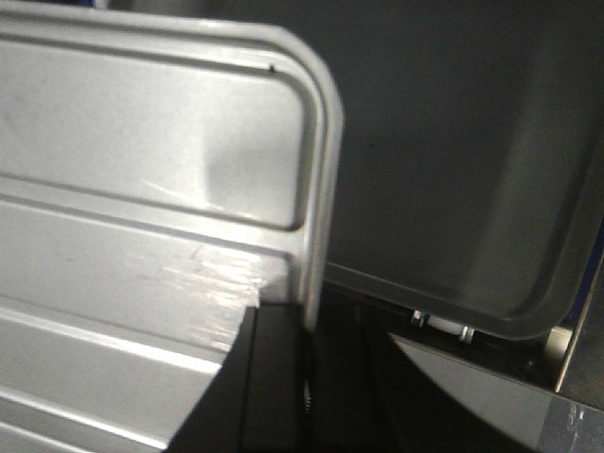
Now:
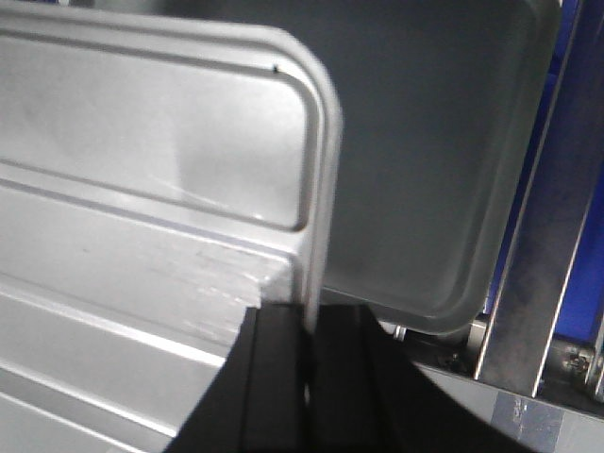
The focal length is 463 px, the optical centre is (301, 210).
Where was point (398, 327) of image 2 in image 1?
[465, 327]
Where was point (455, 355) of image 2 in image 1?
[530, 362]
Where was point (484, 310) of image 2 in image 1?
[570, 316]
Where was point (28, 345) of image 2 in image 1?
[61, 345]
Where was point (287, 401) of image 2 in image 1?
on the gripper
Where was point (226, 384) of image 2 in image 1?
on the gripper
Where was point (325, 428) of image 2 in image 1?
on the gripper
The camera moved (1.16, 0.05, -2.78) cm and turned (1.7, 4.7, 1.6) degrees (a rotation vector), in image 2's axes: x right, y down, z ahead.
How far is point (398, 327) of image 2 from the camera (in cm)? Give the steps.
Match in image 1: (465, 327)
Lens distortion: small
Without the rotation = (465, 327) rotated by (-1.7, -4.7, -1.6) degrees = (428, 335)
Shift in x = 428 − 398 = 30 px
Pixels from centre = 428 − 301 = 127 px
Depth = (focal length × move right − pixels from centre × move ahead) / shift = (463 × 1.16 − 127 × (-2.78)) / 30 = (537.08 − (-353.06)) / 30 = 890.14 / 30 = 29.7 cm
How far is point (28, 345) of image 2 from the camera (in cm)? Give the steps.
Match in image 1: (61, 345)
Lens distortion: small
Without the rotation = (61, 345) rotated by (-1.7, -4.7, -1.6) degrees = (12, 375)
Shift in y = 375 − 345 = 30 px
Pixels from centre = 375 − 210 = 165 px
Depth = (focal length × move down − pixels from centre × move ahead) / shift = (463 × 0.05 − 165 × (-2.78)) / 30 = (23.15 − (-458.7)) / 30 = 481.85 / 30 = 16.1 cm
